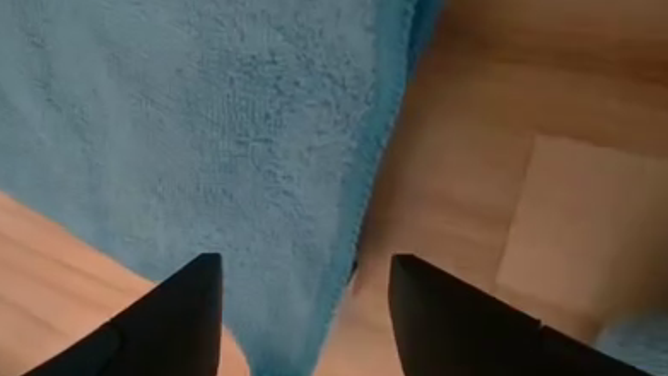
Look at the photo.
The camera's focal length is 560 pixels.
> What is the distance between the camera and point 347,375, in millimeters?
179 millimeters
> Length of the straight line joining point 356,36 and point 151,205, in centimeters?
9.4 centimeters
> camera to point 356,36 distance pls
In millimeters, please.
114 millimeters
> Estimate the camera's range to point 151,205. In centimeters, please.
17.4 centimeters
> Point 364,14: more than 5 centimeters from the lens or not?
yes
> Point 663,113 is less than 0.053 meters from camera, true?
no
